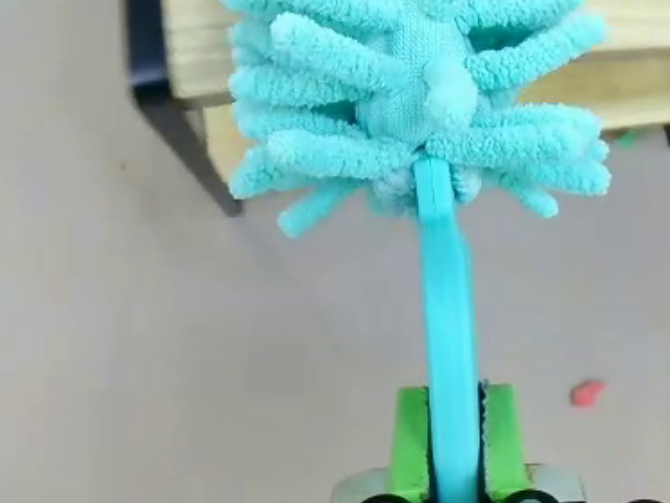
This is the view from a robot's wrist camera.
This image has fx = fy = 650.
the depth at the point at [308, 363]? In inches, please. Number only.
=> 20.0
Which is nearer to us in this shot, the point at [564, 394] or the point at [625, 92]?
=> point at [625, 92]
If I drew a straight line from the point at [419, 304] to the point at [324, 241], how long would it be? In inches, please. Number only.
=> 3.6
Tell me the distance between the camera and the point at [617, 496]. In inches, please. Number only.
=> 20.9
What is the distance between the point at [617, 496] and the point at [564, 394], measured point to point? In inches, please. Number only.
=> 4.7
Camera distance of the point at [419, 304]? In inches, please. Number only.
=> 20.4
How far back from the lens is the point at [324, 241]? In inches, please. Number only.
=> 20.1
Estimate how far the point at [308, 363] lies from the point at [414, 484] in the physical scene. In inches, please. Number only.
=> 15.7
